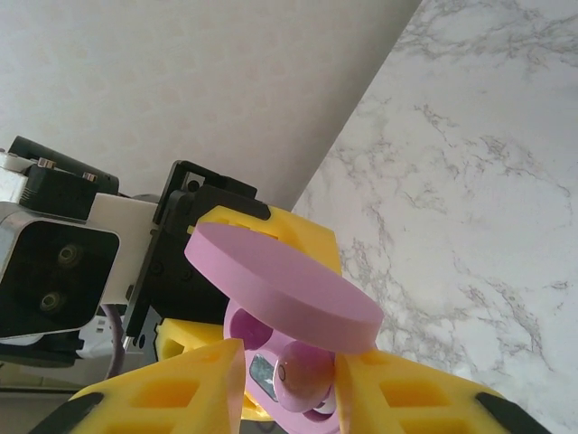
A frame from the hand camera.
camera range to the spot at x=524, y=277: 36.4 centimeters
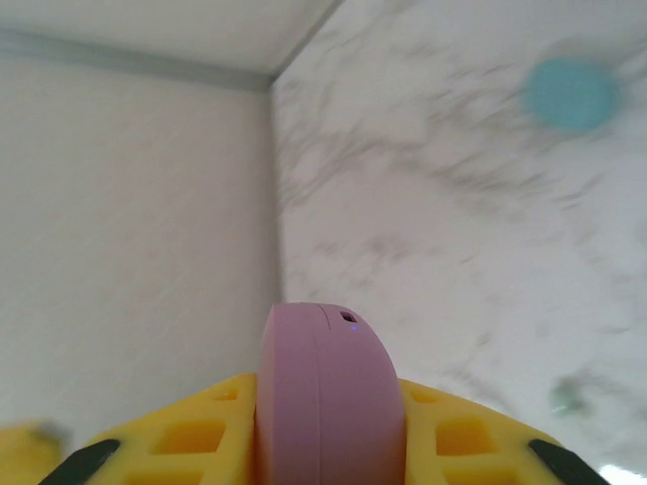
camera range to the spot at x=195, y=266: 74.3 centimeters
